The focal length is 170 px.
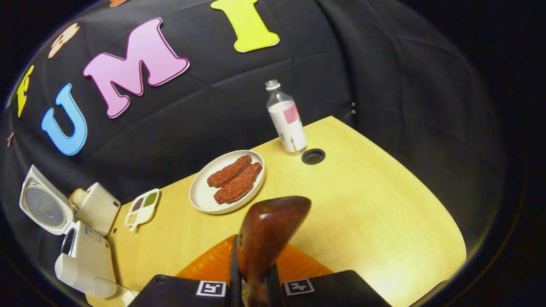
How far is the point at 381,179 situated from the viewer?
251 millimetres

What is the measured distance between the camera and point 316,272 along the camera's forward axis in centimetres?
7.3

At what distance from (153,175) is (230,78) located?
1.663 feet

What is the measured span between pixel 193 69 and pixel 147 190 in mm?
584

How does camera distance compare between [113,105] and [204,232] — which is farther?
[113,105]

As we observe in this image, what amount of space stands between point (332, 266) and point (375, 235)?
3.02 inches

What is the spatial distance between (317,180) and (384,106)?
1.745 feet

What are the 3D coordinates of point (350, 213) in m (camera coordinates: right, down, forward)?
(0.122, 0.101, 0.227)

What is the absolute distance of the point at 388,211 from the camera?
199mm

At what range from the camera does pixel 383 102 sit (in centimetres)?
55.3

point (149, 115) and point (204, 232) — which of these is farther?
point (149, 115)

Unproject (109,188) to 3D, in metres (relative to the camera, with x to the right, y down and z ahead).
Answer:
(-0.749, 0.175, 0.490)

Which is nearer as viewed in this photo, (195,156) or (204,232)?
(204,232)

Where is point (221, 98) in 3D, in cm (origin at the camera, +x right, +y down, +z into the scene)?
(-16.2, -20.4, 50.7)

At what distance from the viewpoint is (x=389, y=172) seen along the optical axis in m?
0.254

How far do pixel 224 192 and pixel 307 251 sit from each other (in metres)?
0.224

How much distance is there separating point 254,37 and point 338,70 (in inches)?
14.25

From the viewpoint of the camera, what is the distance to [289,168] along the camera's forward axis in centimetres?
36.5

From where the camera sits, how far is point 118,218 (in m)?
0.407

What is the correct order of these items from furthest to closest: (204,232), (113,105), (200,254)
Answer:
(113,105), (204,232), (200,254)

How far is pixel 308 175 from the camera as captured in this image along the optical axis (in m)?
0.327

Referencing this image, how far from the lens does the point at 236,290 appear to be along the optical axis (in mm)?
59

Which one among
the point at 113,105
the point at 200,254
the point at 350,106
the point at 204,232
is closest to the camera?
the point at 200,254
